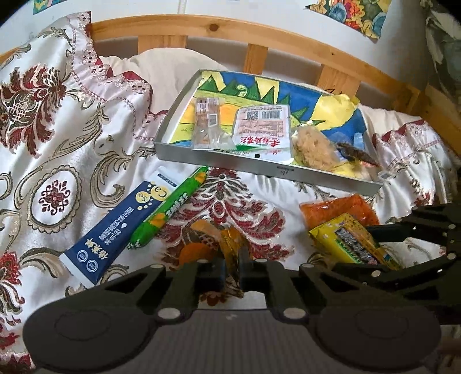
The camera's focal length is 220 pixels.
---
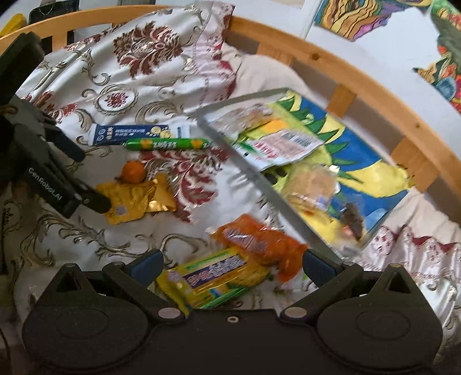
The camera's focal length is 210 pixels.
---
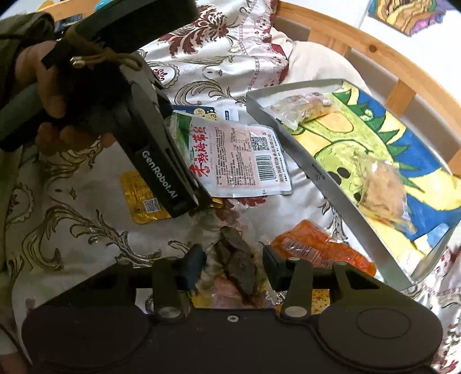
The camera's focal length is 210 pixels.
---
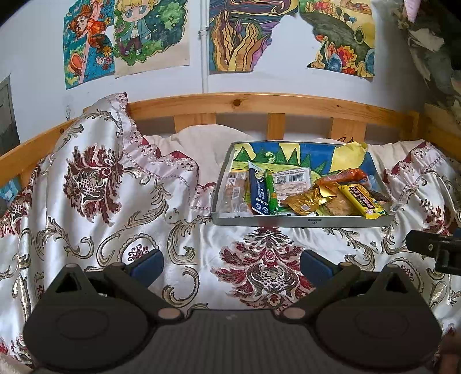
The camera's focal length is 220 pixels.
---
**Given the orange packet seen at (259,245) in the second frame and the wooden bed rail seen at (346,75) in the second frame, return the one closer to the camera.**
the orange packet

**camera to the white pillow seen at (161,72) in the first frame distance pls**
359 millimeters

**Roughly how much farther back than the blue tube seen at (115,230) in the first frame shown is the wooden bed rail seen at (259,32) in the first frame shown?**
168 millimeters

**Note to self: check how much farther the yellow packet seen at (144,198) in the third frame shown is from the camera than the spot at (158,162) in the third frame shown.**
69 millimeters

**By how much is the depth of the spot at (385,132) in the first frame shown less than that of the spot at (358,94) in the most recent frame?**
146 millimeters

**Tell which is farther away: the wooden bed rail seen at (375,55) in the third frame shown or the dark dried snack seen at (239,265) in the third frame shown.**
the wooden bed rail

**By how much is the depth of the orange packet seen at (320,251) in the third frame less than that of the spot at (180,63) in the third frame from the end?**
262 millimeters

